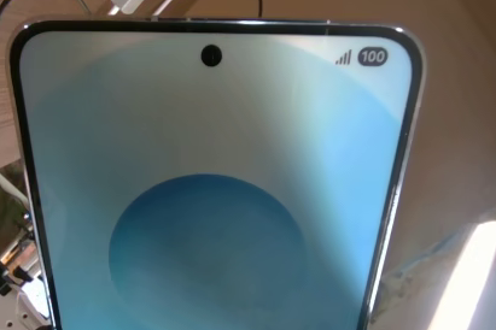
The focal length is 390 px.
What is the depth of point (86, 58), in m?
0.07
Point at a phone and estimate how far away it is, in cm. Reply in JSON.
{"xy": [214, 130], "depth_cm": 7.3}
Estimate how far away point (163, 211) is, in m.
0.08
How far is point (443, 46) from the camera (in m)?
0.74
